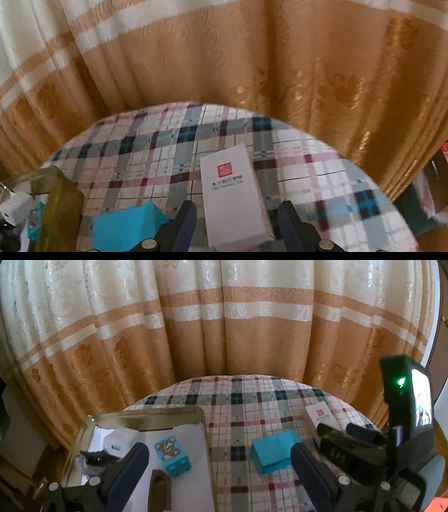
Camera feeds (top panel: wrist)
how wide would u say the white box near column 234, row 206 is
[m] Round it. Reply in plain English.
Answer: From the image, the width of the white box near column 234, row 206 is estimated at 0.04 m.
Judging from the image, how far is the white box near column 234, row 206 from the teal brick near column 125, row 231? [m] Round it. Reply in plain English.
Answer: The Euclidean distance from the white box near column 234, row 206 to the teal brick near column 125, row 231 measures 0.08 m.
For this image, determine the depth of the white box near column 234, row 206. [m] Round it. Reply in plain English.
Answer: The white box near column 234, row 206 is at a depth of 0.14 m.
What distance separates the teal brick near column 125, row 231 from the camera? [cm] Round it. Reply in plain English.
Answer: Measured from the camera, the teal brick near column 125, row 231 is 13 cm away.
